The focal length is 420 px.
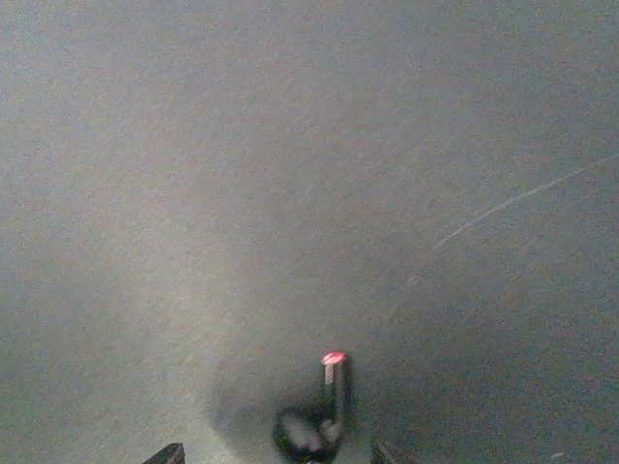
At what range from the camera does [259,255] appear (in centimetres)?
12.9

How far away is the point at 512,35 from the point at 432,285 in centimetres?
7.7

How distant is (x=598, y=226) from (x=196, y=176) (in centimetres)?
11.6

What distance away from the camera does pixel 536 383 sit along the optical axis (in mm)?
113

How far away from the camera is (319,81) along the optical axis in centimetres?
13.5

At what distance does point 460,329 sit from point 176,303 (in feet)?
0.277

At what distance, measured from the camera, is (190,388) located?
0.412 feet

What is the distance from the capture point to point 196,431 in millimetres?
123

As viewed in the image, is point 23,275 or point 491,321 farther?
point 23,275

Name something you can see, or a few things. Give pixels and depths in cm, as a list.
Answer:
- small black earbud [308, 431]: 11.6 cm

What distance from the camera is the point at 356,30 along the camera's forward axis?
0.447 feet

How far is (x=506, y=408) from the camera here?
0.113 metres

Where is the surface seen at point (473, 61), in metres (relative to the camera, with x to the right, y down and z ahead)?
(0.048, -0.051, 0.129)

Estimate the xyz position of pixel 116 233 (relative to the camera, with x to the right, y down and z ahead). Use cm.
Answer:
(-6.6, 0.0, 13.8)

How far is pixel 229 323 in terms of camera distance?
12.7 cm

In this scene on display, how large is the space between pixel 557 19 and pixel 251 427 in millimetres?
148
